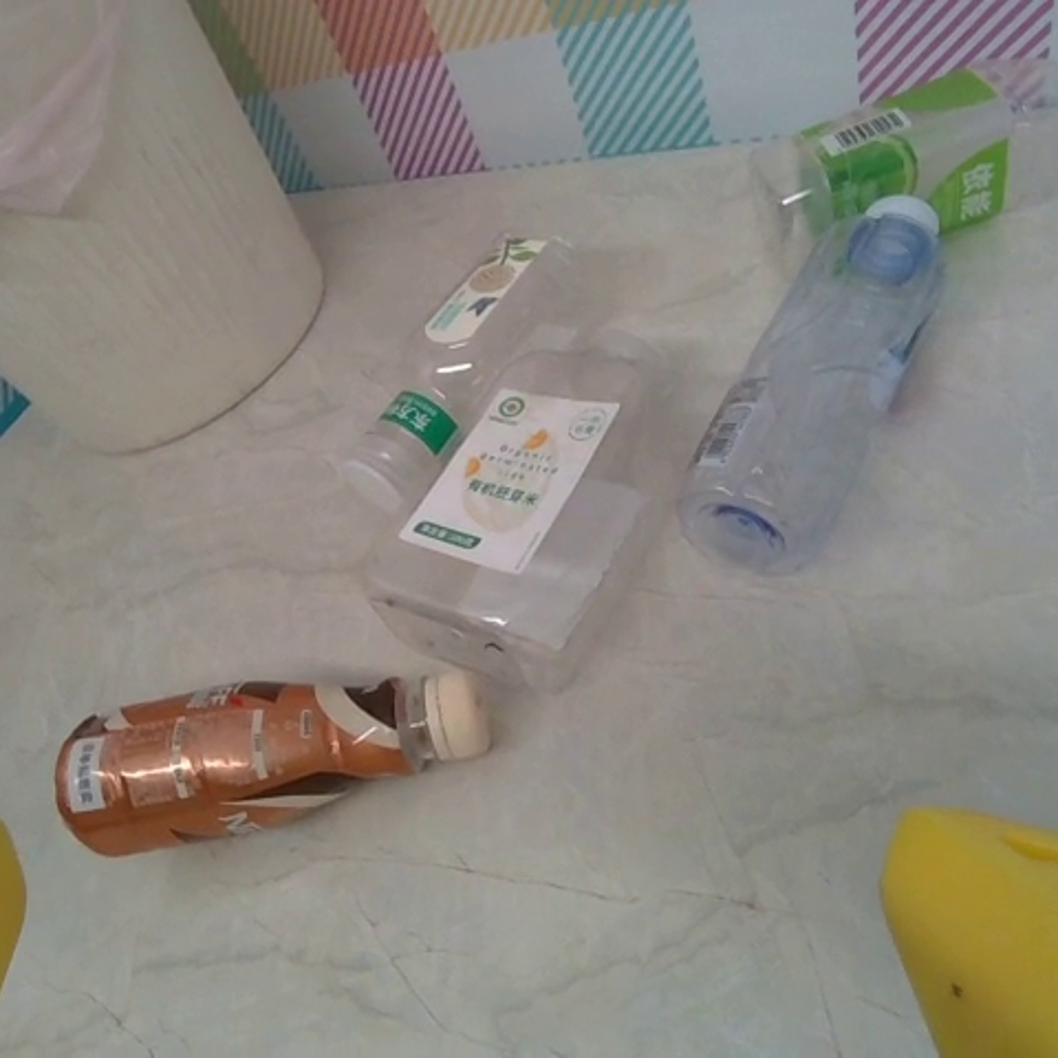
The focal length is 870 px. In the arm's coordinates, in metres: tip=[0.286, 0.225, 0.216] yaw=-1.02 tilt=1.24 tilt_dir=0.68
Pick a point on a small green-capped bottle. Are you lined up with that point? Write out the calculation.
Small green-capped bottle: at (439, 375)
Spot straight below the gripper: below the picture
Offset right in the picture ≈ -0.060 m
Offset up in the picture ≈ 0.302 m
Picture right, in the arm's axes = (cos(yaw), sin(yaw)) = (cos(-1.02), sin(-1.02)) = (0.523, -0.852)
Picture up, in the arm's axes = (-sin(yaw), cos(yaw)) = (0.852, 0.523)
Move = offset right · picture right + offset up · picture up = -0.060 · (0.523, -0.852) + 0.302 · (0.852, 0.523) = (0.226, 0.209) m
Goal = tip + move = (0.286, 0.225) + (0.226, 0.209) = (0.512, 0.434) m
Length of the move = √(0.226² + 0.209²) = 0.308 m
Lined up (within 0.02 m)? 0.308 ≥ 0.02, so no
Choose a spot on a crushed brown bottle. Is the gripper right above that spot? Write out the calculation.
Crushed brown bottle: at (258, 750)
Spot straight below the gripper: below the picture
Offset right in the picture ≈ -0.134 m
Offset up in the picture ≈ 0.121 m
Picture right, in the arm's axes = (cos(yaw), sin(yaw)) = (cos(-1.02), sin(-1.02)) = (0.523, -0.852)
Picture up, in the arm's axes = (-sin(yaw), cos(yaw)) = (0.852, 0.523)
Move = offset right · picture right + offset up · picture up = -0.134 · (0.523, -0.852) + 0.121 · (0.852, 0.523) = (0.033, 0.177) m
Goal = tip + move = (0.286, 0.225) + (0.033, 0.177) = (0.319, 0.402) m
Length of the move = √(0.033² + 0.177²) = 0.180 m
Lined up (within 0.02 m)? 0.180 ≥ 0.02, so no
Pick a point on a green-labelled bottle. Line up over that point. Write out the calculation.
Green-labelled bottle: at (929, 144)
Spot straight below the gripper: below the picture
Offset right in the picture ≈ 0.172 m
Offset up in the picture ≈ 0.335 m
Picture right, in the arm's axes = (cos(yaw), sin(yaw)) = (cos(-1.02), sin(-1.02)) = (0.523, -0.852)
Picture up, in the arm's axes = (-sin(yaw), cos(yaw)) = (0.852, 0.523)
Move = offset right · picture right + offset up · picture up = 0.172 · (0.523, -0.852) + 0.335 · (0.852, 0.523) = (0.375, 0.029) m
Goal = tip + move = (0.286, 0.225) + (0.375, 0.029) = (0.661, 0.254) m
Length of the move = √(0.375² + 0.029²) = 0.376 m
Lined up already (within 0.02 m)? 0.376 ≥ 0.02, so no
